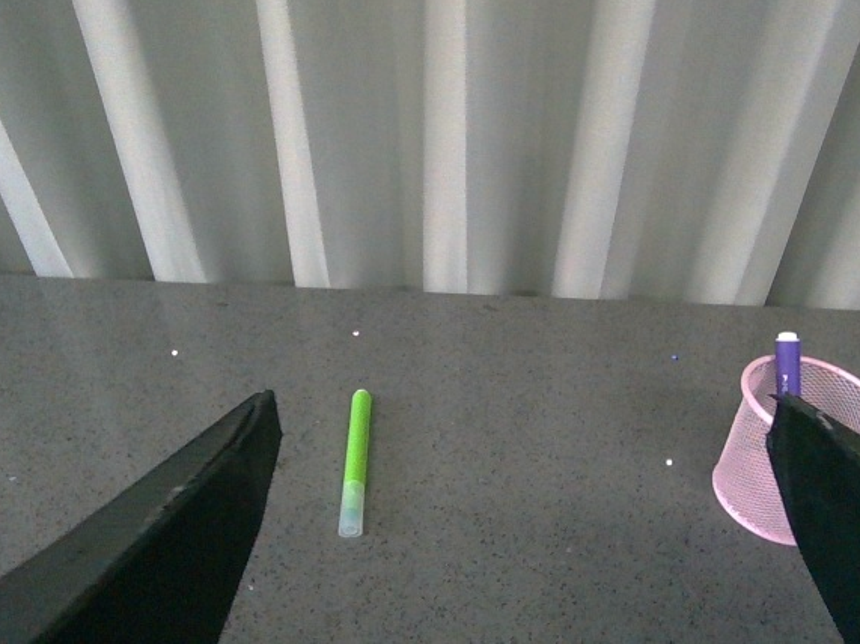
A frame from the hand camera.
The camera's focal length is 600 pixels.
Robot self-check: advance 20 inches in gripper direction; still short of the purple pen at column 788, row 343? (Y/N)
N
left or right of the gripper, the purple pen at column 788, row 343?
For the purple pen at column 788, row 343, it's right.
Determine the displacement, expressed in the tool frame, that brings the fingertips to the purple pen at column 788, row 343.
It's 8.3 inches right, 6.4 inches down and 10.0 inches forward in the gripper's frame.
